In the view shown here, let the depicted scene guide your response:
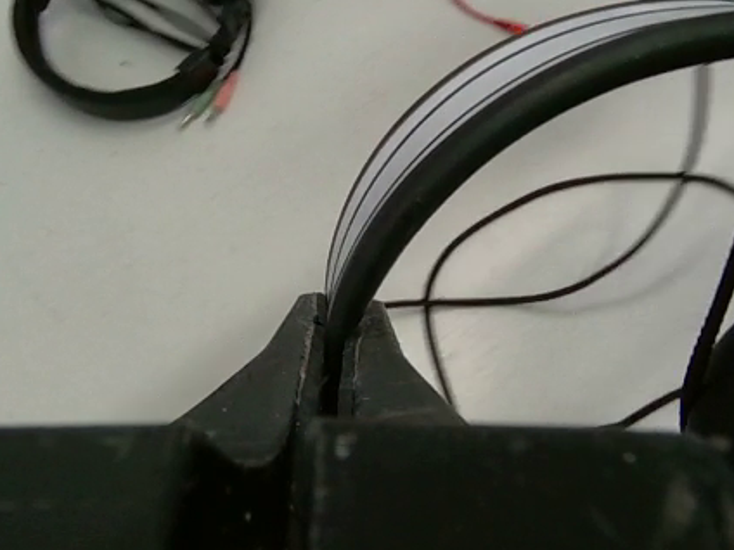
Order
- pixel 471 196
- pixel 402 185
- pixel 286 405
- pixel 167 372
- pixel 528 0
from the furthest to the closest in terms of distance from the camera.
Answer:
pixel 528 0 → pixel 471 196 → pixel 167 372 → pixel 402 185 → pixel 286 405

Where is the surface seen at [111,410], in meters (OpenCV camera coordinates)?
(-0.152, 0.080, 0.407)

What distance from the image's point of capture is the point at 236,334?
418mm

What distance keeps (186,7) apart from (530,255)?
313 millimetres

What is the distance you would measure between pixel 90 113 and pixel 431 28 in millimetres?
251

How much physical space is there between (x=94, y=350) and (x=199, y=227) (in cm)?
10.0

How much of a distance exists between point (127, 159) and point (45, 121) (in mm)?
74

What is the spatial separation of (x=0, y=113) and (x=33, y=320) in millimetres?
168

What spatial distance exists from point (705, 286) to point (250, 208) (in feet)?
0.947

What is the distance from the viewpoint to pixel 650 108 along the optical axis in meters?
0.453

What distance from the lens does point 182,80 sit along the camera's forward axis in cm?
45.4

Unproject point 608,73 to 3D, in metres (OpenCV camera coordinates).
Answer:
(0.035, -0.029, 0.097)

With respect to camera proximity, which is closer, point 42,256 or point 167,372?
point 167,372

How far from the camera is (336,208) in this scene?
17.44 inches

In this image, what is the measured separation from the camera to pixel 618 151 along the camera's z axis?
44.3 centimetres

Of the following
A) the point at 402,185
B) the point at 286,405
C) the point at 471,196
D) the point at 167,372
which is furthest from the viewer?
the point at 471,196

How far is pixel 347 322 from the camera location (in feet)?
0.389

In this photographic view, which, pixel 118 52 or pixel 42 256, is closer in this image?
pixel 42 256

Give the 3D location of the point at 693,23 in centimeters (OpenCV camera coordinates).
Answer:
(4.7, -3.7, 9.6)

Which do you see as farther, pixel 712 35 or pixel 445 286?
pixel 445 286

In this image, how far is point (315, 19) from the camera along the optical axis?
1.636ft

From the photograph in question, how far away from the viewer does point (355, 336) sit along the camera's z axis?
4.59 inches

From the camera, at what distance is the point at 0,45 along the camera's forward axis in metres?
0.511
